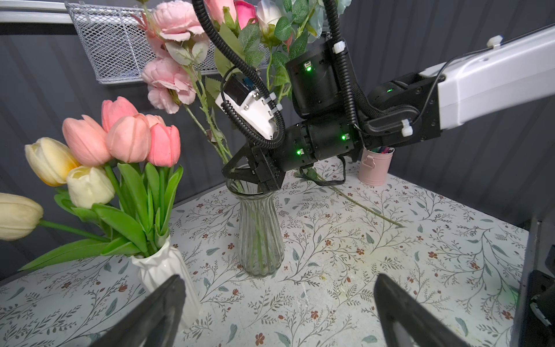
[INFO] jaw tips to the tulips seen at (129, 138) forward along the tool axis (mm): 114
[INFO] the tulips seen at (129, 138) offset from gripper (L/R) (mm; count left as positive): 138
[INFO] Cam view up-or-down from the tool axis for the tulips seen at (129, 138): up
